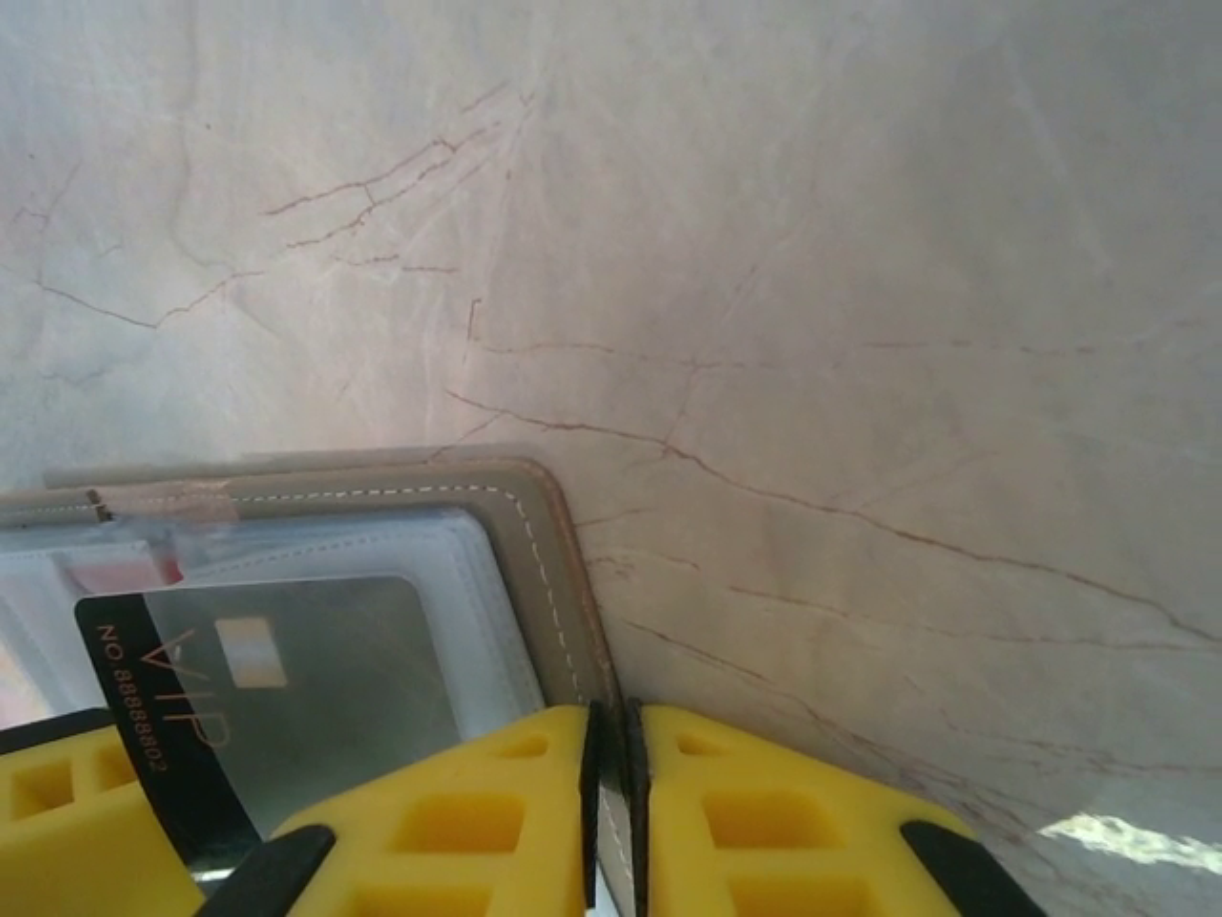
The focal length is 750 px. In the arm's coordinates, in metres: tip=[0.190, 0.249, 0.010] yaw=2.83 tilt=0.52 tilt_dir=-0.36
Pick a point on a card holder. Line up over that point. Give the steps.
Card holder: at (543, 554)
Going straight down, the gripper lands at: (616, 740)
Gap right in the picture: about -0.009 m
Gap up in the picture: about 0.024 m
Picture right, in the arm's axes = (cos(yaw), sin(yaw)) = (cos(2.83), sin(2.83)) = (-0.952, 0.307)
Picture up, in the arm's axes = (-sin(yaw), cos(yaw)) = (-0.307, -0.952)
Move = gap right * picture right + gap up * picture up = -0.009 * (-0.952, 0.307) + 0.024 * (-0.307, -0.952) = (0.001, -0.026) m
Target = tip + move = (0.190, 0.249) + (0.001, -0.026) = (0.191, 0.223) m
Distance to move = sqrt(0.001^2 + (-0.026)^2) = 0.026 m
Already lined up (within 0.02 m)? 0.026 >= 0.02, so no
